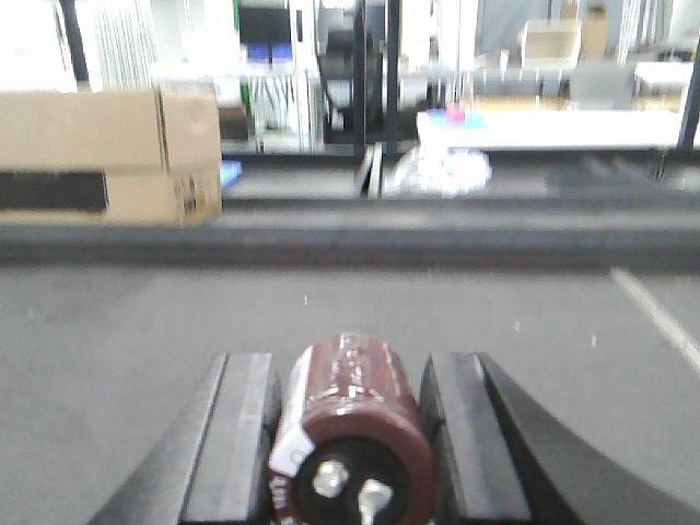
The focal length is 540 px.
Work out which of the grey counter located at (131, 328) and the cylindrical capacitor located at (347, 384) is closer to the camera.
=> the cylindrical capacitor
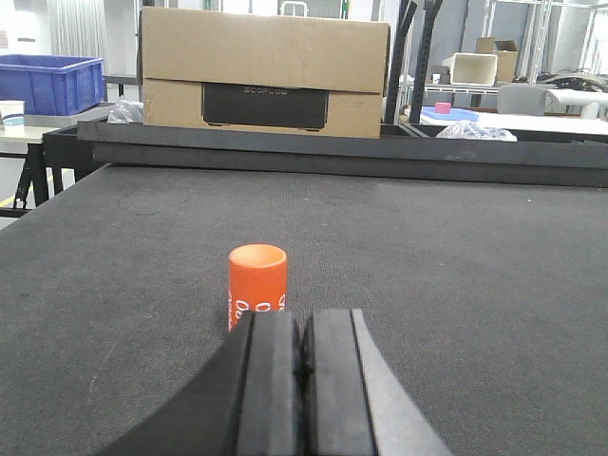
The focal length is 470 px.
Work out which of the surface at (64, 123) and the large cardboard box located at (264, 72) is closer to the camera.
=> the large cardboard box located at (264, 72)
